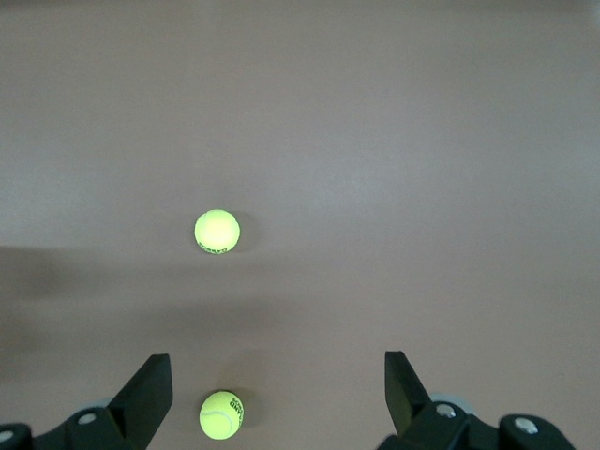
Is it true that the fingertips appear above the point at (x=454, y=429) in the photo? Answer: Yes.
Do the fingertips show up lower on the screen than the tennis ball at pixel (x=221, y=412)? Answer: No.
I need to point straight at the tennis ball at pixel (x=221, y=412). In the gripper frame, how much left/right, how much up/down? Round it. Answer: Move 11 centimetres left and 26 centimetres down.
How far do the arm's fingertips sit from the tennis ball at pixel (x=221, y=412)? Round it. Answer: Something like 45 centimetres.
